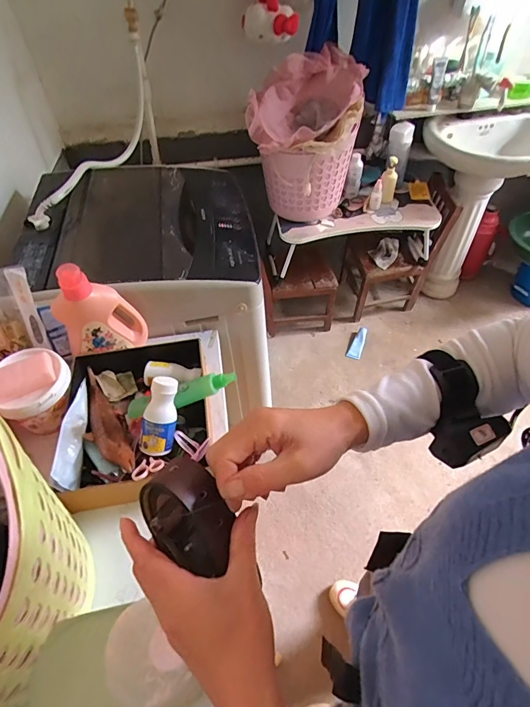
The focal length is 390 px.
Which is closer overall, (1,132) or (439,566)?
(439,566)

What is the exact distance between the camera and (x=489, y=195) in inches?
60.16

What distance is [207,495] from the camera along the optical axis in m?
0.308

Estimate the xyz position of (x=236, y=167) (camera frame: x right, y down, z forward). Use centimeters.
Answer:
(-10.7, -70.7, 149.4)

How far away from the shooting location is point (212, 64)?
128.8 centimetres

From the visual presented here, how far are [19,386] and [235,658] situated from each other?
0.560 metres

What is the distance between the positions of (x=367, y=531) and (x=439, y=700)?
1184 mm

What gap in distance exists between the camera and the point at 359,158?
1.446 metres

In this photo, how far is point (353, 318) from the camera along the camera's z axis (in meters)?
1.844

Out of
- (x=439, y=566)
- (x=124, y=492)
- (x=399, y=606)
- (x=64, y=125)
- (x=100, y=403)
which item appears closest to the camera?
(x=439, y=566)

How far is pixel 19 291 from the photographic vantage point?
74.0 cm

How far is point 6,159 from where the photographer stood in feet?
3.509

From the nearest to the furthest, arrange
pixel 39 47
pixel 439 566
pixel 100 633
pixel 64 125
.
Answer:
pixel 439 566, pixel 100 633, pixel 39 47, pixel 64 125

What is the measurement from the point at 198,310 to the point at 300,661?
3.341 feet

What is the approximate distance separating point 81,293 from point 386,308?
1453mm

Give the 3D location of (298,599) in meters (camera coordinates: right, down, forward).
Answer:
(0.104, 0.751, 1.201)

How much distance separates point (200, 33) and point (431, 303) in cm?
143.7

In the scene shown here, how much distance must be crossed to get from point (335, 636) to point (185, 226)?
47.68 inches

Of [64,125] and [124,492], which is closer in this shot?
[124,492]

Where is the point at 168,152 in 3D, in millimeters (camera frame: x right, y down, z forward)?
(-364, -760, 1483)

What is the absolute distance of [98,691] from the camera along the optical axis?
340 millimetres

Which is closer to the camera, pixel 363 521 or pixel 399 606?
pixel 399 606

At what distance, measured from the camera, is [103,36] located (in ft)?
4.046
